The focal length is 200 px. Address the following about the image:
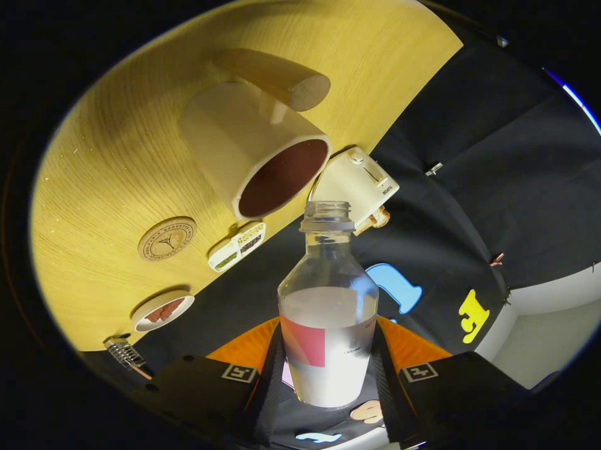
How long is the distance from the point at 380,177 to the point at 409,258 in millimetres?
561

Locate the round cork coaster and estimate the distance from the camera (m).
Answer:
(166, 237), 0.214 m

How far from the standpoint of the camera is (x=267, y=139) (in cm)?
8.0

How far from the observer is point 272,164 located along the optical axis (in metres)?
0.142

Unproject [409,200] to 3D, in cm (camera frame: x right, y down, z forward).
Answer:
(53.4, -14.7, 90.7)

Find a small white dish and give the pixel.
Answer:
(163, 310)

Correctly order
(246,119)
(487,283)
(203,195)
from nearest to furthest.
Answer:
(246,119)
(203,195)
(487,283)

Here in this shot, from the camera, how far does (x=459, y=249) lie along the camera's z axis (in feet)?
2.833

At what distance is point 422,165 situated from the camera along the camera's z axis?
37.34 inches

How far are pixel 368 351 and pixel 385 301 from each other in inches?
28.57

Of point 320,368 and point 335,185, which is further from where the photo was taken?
point 335,185

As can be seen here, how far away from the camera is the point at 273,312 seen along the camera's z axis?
2.083ft

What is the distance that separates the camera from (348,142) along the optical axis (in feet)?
1.323

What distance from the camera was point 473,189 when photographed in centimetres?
79.5

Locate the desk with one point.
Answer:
(113,157)

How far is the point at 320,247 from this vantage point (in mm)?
107

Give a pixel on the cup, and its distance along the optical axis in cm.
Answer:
(251, 150), 8.0 cm

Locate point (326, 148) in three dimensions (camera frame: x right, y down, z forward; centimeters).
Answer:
(1.4, -5.2, 11.3)

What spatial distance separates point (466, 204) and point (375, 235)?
64.1cm

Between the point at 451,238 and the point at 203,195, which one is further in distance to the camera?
the point at 451,238

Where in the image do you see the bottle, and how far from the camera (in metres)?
(327, 312), 0.092 metres

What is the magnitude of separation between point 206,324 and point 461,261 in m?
1.237
